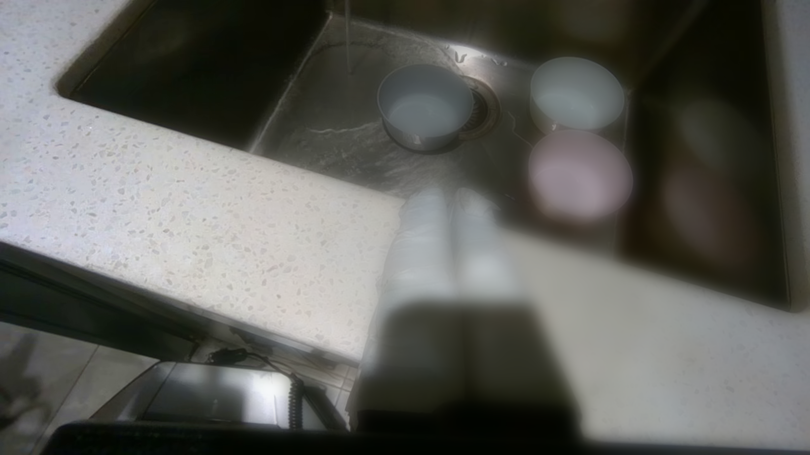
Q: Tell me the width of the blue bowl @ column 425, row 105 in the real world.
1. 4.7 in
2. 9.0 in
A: 1.
